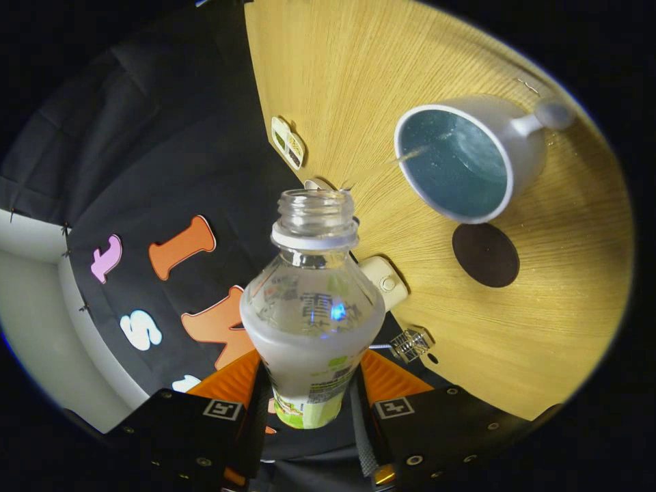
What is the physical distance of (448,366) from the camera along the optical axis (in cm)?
54.4

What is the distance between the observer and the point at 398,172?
35.0 cm

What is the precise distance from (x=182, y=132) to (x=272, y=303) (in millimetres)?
1201

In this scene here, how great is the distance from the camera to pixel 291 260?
0.084m

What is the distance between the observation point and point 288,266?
0.086 metres

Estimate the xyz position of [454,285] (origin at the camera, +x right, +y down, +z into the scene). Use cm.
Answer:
(25.0, 8.5, 38.6)

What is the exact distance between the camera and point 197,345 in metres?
0.670

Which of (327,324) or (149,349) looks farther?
(149,349)

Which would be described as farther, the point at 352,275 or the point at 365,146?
the point at 365,146

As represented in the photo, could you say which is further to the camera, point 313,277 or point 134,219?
point 134,219

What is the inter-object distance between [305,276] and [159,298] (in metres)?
0.920

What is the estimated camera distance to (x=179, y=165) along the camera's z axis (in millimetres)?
781

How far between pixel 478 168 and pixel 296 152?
522 mm

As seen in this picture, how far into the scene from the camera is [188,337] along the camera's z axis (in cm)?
67.2

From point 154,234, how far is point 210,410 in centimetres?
96.0

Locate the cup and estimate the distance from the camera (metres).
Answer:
[468,157], 0.190 metres

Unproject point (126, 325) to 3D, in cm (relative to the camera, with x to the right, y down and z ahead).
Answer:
(-91.5, 41.2, 64.5)

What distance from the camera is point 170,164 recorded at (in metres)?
0.775
